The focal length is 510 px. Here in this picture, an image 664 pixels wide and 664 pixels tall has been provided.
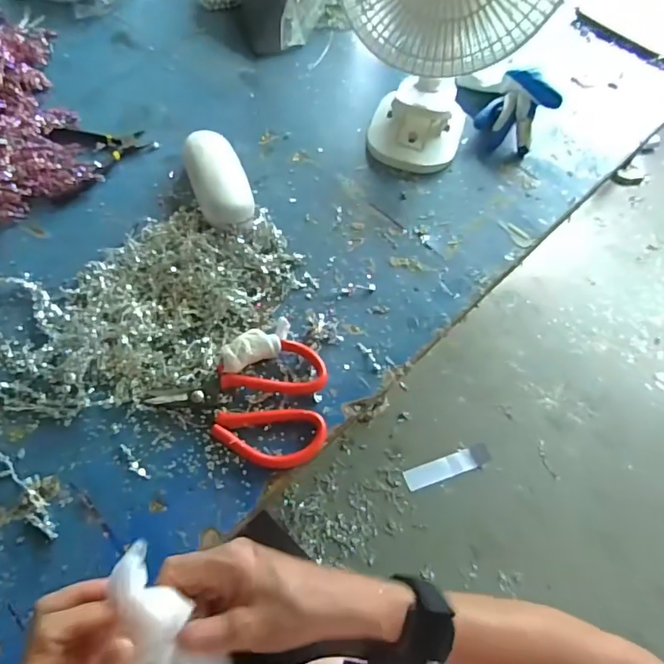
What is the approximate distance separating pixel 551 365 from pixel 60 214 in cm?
124.8

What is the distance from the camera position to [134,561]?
0.291 meters

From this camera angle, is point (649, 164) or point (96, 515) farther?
point (649, 164)

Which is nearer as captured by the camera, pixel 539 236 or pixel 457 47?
pixel 457 47

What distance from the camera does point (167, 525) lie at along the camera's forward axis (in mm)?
431

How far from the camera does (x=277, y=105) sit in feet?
2.346

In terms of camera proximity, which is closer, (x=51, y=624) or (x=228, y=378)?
(x=51, y=624)

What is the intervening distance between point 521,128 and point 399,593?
23.44 inches

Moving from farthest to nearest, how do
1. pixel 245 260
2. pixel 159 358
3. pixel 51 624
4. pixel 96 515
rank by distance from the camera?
pixel 245 260 > pixel 159 358 > pixel 96 515 > pixel 51 624

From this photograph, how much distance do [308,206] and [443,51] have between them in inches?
8.28

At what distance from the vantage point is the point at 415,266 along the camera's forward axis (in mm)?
596

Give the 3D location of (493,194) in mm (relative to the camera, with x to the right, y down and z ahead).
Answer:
(194, -168, 662)

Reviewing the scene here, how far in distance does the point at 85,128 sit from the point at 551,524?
46.44 inches

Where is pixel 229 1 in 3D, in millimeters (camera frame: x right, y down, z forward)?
(-165, -514, 797)

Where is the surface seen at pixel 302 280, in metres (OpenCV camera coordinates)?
(-0.037, -0.057, 0.572)

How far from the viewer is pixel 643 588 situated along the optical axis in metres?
1.077

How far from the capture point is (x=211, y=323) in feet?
1.730

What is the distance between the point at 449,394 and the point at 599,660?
0.985m

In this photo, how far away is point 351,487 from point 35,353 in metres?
0.820

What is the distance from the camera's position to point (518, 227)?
25.19 inches

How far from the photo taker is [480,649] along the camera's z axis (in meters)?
0.358

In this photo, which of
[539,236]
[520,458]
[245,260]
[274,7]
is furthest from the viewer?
[520,458]

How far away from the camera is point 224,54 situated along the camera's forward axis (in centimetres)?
75.6
